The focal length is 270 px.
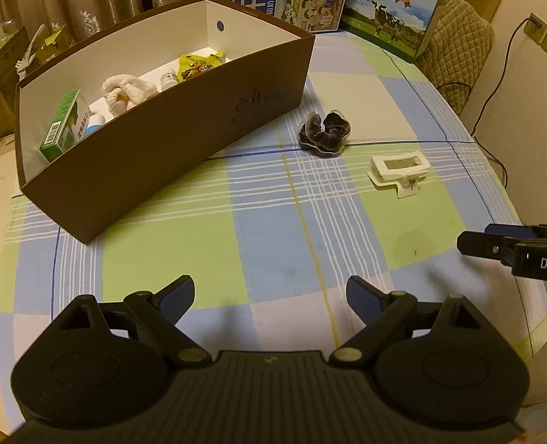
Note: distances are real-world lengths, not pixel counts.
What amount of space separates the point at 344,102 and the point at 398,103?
11.0 centimetres

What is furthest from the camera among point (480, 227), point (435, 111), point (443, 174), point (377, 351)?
point (435, 111)

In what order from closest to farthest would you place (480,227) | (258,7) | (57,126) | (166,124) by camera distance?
(166,124)
(57,126)
(480,227)
(258,7)

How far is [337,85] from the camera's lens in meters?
0.399

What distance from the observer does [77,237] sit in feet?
0.732

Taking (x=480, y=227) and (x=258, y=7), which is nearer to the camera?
(x=480, y=227)

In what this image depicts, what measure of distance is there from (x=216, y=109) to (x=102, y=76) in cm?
25.6

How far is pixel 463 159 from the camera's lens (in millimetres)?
358

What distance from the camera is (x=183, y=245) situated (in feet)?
0.843

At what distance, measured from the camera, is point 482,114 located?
654mm

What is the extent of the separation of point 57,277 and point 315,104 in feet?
1.367

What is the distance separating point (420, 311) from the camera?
0.085 m

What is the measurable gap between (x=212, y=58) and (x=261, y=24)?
0.100m

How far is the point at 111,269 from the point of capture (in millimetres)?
236

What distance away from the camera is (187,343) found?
6.6cm

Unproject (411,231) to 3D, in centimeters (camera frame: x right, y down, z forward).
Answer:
(16.3, 1.3, 28.6)

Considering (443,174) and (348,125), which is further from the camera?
(443,174)

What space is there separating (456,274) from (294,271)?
0.203 meters

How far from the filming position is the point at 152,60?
363 millimetres

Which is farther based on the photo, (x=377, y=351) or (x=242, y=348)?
(x=242, y=348)

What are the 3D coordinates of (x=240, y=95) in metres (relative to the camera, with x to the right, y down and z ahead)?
(-0.035, -0.134, 0.258)

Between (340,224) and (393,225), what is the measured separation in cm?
6.7

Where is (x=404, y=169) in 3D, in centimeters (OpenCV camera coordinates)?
(16.1, -6.4, 29.3)
